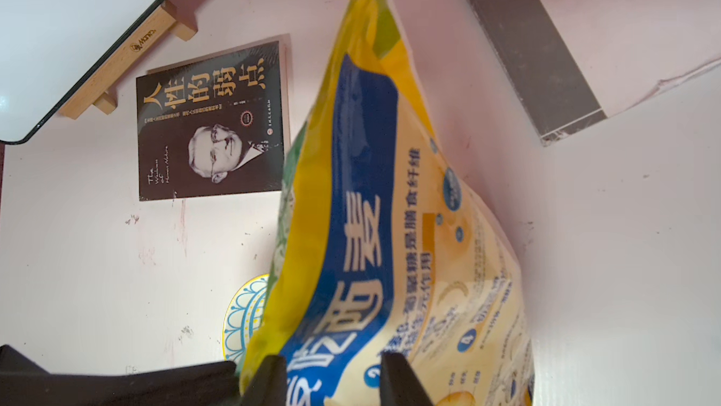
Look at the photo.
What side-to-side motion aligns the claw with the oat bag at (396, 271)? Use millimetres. Should be 19 mm to the right.
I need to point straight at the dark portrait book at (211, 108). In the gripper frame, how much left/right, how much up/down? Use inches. Go 5.3 in to the left and 1.4 in down.
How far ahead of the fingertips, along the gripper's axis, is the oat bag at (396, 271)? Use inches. 0.8 in from the fingertips.
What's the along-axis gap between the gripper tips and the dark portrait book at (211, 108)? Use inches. About 12.9 in, forward only.
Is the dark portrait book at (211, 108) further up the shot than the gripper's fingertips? Yes.
